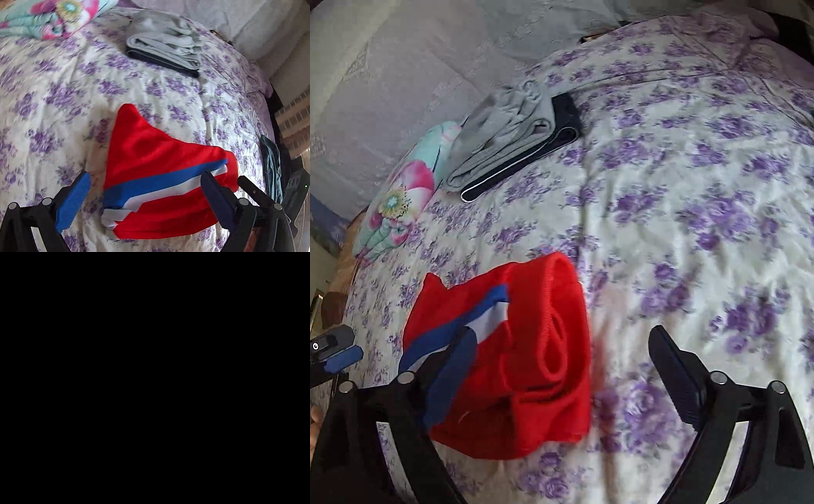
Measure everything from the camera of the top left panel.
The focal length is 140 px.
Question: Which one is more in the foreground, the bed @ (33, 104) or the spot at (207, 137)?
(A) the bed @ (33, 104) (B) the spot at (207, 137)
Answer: (A)

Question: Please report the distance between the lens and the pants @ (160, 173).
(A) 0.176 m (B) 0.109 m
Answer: (A)

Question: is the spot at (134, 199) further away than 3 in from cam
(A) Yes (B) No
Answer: (A)

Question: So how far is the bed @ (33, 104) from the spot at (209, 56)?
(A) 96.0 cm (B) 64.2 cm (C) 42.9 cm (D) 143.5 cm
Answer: (B)

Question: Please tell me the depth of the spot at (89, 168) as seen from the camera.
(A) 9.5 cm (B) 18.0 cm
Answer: (B)

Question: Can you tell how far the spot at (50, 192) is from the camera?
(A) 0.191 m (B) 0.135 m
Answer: (B)

